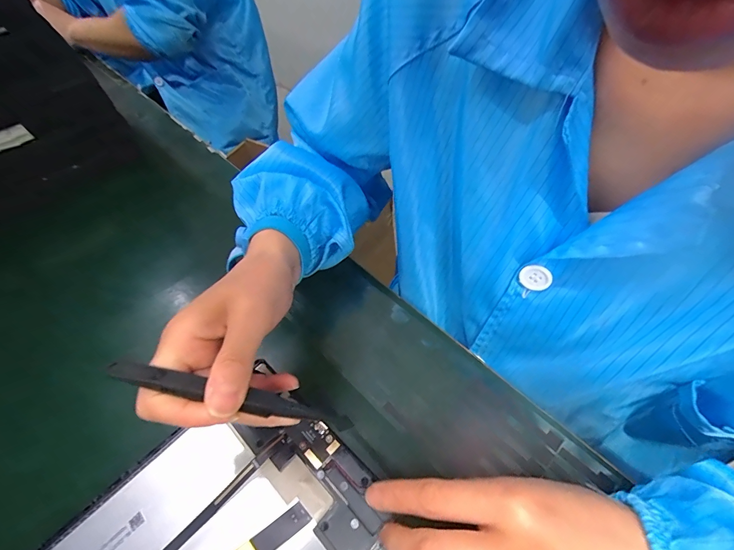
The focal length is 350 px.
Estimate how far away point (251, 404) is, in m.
0.177
